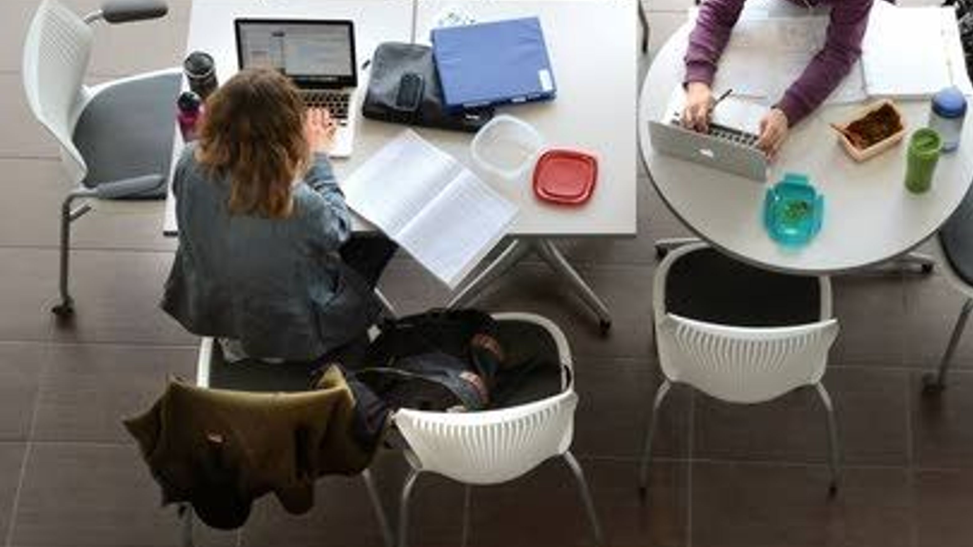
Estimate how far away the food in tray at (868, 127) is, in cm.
346.3
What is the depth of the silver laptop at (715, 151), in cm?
342.0
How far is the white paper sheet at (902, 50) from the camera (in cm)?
360.0
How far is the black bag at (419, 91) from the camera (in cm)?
354.1
